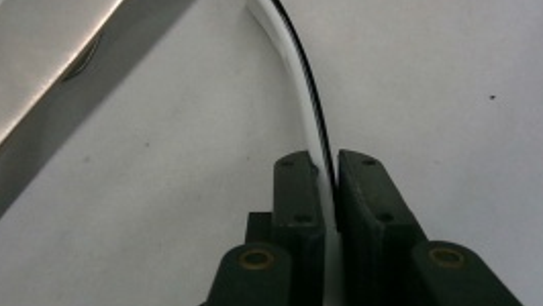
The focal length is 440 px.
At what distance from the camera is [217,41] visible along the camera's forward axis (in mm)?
120

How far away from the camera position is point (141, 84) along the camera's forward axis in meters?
0.116

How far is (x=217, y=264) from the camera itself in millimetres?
110

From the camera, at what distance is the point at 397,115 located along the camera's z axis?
12.5cm

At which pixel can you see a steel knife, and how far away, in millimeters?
[41,35], 98 millimeters

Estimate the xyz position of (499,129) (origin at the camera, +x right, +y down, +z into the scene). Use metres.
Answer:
(0.068, -0.007, 0.129)

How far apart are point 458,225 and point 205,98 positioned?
78 millimetres

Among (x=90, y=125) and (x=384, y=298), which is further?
(x=90, y=125)

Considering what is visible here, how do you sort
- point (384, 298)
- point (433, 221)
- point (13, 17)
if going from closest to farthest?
1. point (384, 298)
2. point (13, 17)
3. point (433, 221)

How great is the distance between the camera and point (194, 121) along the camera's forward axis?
0.116 meters

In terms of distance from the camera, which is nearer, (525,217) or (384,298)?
(384,298)

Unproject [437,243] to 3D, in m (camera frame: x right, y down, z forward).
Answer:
(0.027, 0.015, 0.072)

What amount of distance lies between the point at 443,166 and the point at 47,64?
0.340ft

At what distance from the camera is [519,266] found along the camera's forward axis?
0.122m

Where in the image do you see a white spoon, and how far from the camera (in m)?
(299, 84), 0.118 m

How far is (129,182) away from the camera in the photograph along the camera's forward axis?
0.111 m

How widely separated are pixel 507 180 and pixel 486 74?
0.032m

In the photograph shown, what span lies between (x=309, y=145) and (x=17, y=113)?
0.208 feet

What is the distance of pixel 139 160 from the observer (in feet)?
0.368
